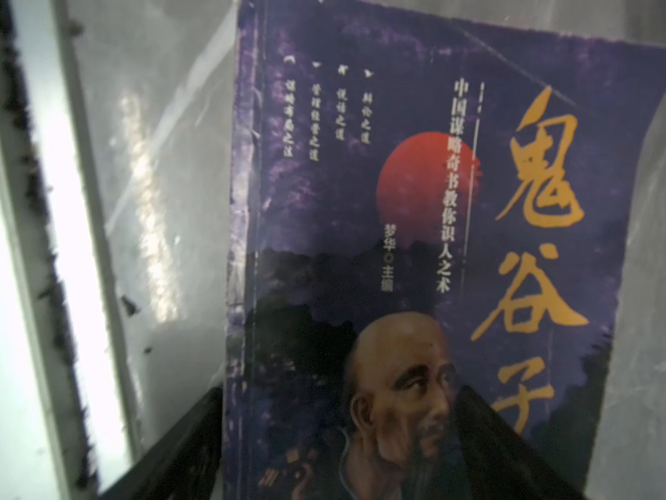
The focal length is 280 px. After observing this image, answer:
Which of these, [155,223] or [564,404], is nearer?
[155,223]

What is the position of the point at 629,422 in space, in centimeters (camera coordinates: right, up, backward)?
(16.3, -8.9, -15.3)

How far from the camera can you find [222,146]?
8.9 centimetres

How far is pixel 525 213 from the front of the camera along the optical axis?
3.83 inches

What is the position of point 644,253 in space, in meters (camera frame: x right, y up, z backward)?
(0.165, -0.002, -0.144)

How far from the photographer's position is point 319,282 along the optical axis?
85 mm

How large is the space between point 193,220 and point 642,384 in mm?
238

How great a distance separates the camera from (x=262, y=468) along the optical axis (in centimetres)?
8.7

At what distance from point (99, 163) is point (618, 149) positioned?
6.90 inches

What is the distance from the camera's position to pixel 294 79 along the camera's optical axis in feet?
0.254

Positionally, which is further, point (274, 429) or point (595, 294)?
point (595, 294)

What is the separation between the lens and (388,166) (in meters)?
0.085

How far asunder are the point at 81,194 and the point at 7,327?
3.7 centimetres

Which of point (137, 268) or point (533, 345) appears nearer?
point (137, 268)

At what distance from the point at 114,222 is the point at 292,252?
0.051m

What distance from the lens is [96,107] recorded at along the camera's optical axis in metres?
0.078

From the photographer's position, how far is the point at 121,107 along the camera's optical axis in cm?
8.1
